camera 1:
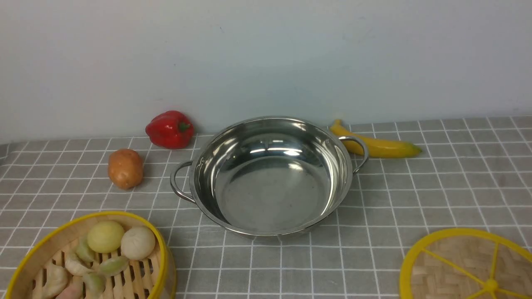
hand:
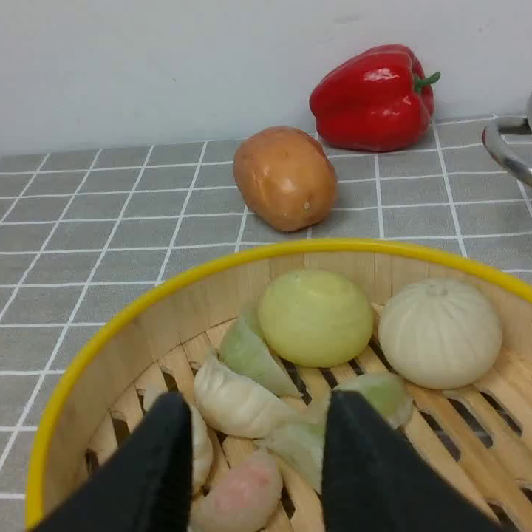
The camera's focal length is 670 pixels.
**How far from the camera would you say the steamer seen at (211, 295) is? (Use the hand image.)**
34.7 centimeters

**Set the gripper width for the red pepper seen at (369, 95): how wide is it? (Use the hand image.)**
8.6 centimeters

